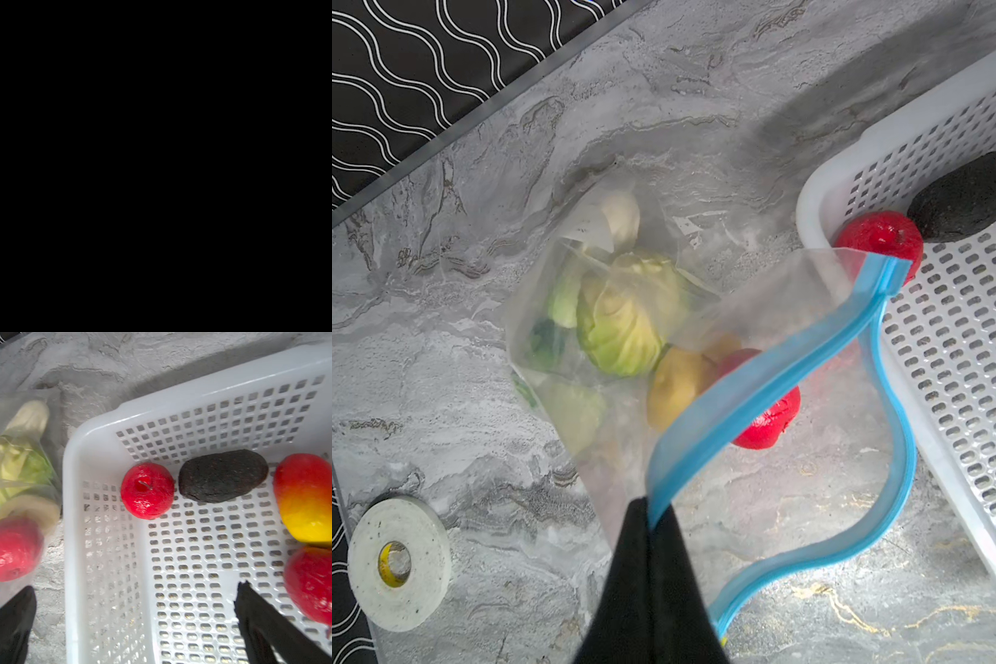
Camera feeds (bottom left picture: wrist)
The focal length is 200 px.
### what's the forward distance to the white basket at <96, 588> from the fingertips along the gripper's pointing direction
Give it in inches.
2.4 inches.

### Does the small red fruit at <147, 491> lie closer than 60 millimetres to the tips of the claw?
No.

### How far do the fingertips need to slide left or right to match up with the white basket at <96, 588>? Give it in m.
Left: 0.035 metres.

